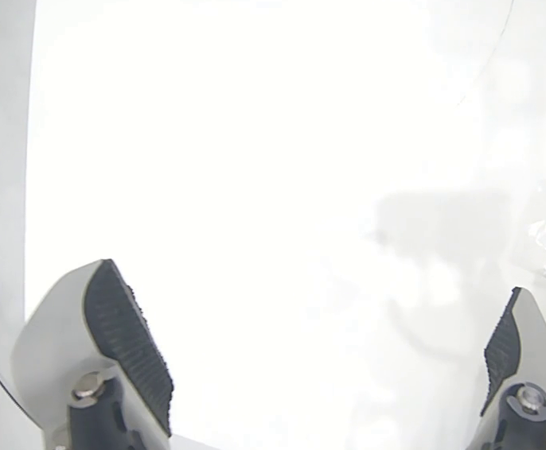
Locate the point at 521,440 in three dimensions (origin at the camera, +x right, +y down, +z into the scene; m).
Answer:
(0.052, 0.045, 0.068)

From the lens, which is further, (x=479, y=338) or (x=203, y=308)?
(x=203, y=308)

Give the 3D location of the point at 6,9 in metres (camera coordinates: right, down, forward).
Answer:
(-0.680, -0.551, 1.061)

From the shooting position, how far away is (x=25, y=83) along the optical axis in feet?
3.467

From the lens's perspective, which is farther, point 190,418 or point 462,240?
point 190,418

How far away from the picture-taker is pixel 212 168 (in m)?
0.247

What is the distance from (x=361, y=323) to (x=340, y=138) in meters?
0.113

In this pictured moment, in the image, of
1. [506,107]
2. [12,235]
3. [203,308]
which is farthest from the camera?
[12,235]

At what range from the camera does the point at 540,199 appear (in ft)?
0.625

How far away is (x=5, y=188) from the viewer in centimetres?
110.4

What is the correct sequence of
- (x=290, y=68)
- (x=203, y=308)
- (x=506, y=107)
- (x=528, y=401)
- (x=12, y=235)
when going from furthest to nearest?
1. (x=12, y=235)
2. (x=203, y=308)
3. (x=290, y=68)
4. (x=506, y=107)
5. (x=528, y=401)

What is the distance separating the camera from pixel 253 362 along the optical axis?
10.09 inches

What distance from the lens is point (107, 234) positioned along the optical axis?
0.909ft

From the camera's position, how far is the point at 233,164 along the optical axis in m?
0.242

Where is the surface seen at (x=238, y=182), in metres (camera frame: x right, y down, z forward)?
(-0.021, -0.026, 0.243)

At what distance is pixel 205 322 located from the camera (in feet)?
0.863

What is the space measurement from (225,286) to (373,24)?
17.7cm

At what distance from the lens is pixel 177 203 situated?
25.7 centimetres

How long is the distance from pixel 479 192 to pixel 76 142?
0.258 meters

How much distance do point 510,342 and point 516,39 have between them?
0.165 meters

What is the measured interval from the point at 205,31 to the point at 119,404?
0.218 m

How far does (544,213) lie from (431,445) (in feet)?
0.536

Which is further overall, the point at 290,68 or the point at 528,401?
the point at 290,68
